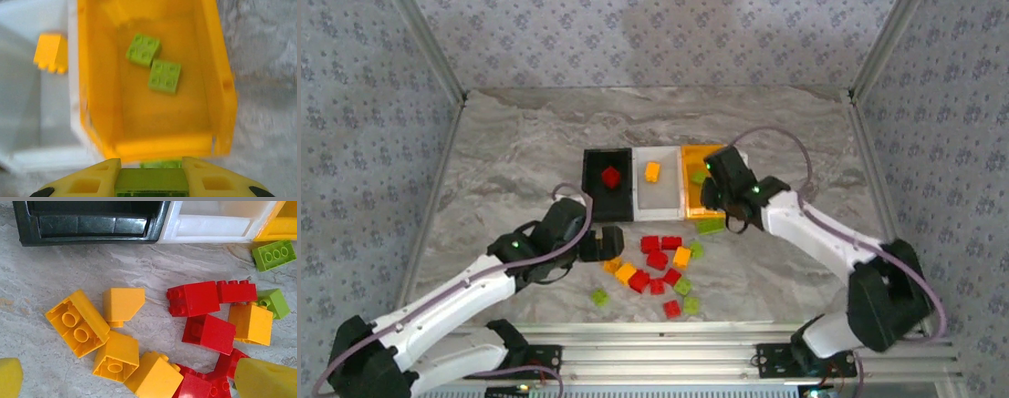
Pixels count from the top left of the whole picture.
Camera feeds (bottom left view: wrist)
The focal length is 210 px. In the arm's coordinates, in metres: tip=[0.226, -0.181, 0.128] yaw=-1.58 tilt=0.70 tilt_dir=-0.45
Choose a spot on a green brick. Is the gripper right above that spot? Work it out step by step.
Green brick: at (274, 255)
Spot straight below the gripper: (92, 351)
Error right in the picture: about 0.247 m
Error up in the picture: about 0.114 m
Picture right, in the arm's axes = (cos(yaw), sin(yaw)) = (cos(-1.58), sin(-1.58)) = (-0.009, -1.000)
Picture up, in the arm's axes = (-sin(yaw), cos(yaw)) = (1.000, -0.009)
Move = error right * picture right + error up * picture up = 0.247 * (-0.009, -1.000) + 0.114 * (1.000, -0.009) = (0.112, -0.248) m
Target = tip + move = (0.226, -0.181) + (0.112, -0.248) = (0.338, -0.429) m
Length of the move = sqrt(0.112^2 + (-0.248)^2) = 0.272 m
Lined up (within 0.02 m)? 0.272 >= 0.02, so no
